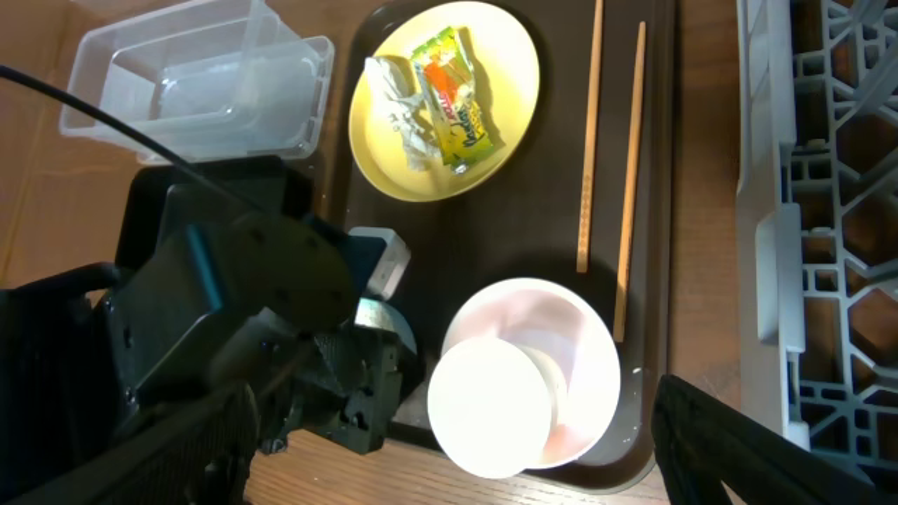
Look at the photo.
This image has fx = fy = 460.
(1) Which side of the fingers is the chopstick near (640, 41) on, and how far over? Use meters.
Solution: 0.144 meters to the right to line up with the chopstick near (640, 41).
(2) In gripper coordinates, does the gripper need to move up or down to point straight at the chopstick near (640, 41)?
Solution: For pointing at the chopstick near (640, 41), the required vertical shift in the tool frame is up.
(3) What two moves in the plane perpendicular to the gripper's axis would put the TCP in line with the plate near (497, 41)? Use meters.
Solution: The sideways and vertical offset from the gripper's axis to the plate near (497, 41) is 0.042 meters to the right and 0.073 meters up.
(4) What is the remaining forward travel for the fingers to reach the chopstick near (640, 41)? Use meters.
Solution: Close to 0.300 meters.
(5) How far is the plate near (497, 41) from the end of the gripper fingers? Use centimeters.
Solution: Something like 36.4 centimeters.
